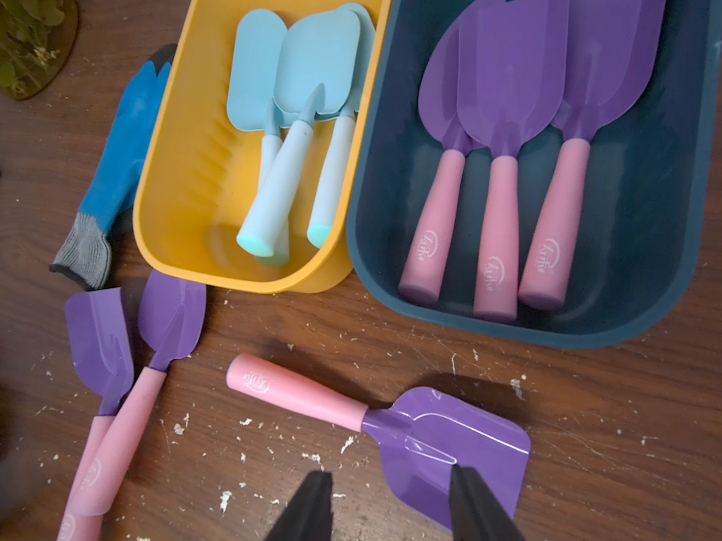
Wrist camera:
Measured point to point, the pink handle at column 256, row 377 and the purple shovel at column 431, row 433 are 4.9 in apart.
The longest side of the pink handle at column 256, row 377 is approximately 4.0 in.
